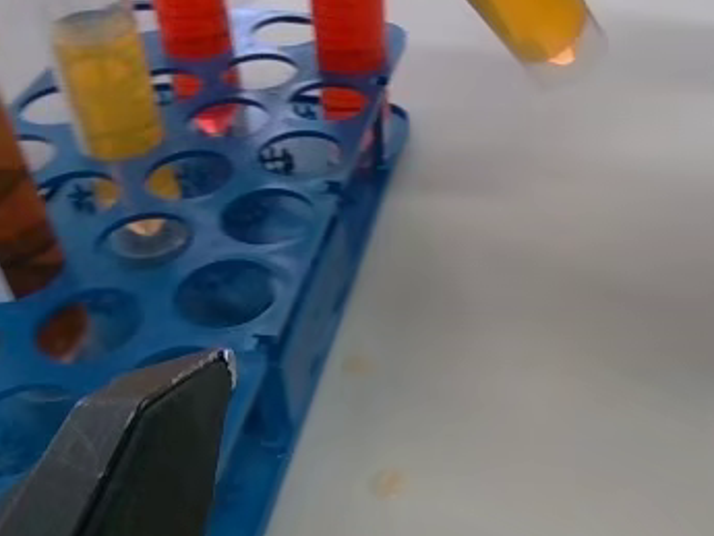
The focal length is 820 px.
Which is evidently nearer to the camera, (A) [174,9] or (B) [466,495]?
(B) [466,495]

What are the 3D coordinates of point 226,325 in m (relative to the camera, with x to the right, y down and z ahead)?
(-0.036, 0.017, 0.235)

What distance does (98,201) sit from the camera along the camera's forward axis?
26.7 cm

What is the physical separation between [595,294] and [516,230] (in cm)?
4.8

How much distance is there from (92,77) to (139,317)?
0.267ft

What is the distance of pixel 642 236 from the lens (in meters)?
0.310

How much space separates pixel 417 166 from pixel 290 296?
0.154 metres

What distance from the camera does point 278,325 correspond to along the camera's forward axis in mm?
217

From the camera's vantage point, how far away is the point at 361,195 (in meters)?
0.311

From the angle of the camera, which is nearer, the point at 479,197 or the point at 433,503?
the point at 433,503

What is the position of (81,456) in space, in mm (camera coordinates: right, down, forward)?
(-24, 16, 72)

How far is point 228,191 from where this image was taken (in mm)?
264

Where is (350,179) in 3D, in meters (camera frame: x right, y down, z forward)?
(-0.001, -0.029, 0.273)

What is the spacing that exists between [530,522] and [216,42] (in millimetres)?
220

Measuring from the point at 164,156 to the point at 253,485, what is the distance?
116mm

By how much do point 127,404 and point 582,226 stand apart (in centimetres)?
26.7

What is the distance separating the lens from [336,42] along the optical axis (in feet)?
1.025

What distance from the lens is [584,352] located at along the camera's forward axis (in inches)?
10.46

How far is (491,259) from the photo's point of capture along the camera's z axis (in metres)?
0.310

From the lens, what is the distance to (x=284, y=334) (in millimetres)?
221
